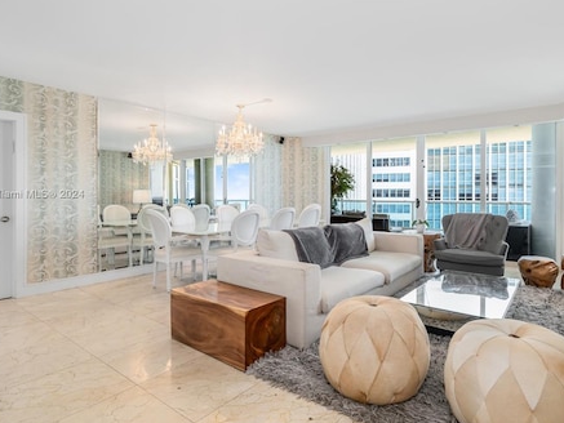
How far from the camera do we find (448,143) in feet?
18.2

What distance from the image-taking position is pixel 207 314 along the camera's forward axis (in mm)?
2562

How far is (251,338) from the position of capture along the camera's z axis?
2.33m

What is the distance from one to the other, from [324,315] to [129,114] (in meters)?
3.97

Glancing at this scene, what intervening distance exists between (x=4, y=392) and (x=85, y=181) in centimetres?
292

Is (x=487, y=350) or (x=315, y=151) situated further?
(x=315, y=151)

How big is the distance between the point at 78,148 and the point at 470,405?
15.8ft

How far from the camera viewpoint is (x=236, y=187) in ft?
21.6

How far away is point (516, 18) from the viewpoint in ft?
7.19

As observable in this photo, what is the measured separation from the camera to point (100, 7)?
97.0 inches

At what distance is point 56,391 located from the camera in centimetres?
228

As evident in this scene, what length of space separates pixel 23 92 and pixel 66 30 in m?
1.84

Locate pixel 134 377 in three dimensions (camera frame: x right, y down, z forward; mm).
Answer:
(-879, 1016, 2366)

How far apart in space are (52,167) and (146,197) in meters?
1.13

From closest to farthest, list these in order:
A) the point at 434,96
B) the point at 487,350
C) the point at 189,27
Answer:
the point at 487,350 < the point at 189,27 < the point at 434,96

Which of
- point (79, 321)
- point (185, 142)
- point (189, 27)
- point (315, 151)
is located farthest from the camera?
point (315, 151)

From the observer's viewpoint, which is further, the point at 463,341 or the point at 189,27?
the point at 189,27

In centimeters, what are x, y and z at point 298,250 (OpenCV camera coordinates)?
(17, 33, 304)

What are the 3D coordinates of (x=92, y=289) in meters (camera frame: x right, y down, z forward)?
(-2.15, 0.89, 4.48)

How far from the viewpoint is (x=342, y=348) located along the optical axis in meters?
1.89

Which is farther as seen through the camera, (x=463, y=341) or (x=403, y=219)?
(x=403, y=219)

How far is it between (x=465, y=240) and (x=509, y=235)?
146cm

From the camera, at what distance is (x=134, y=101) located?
4906 mm
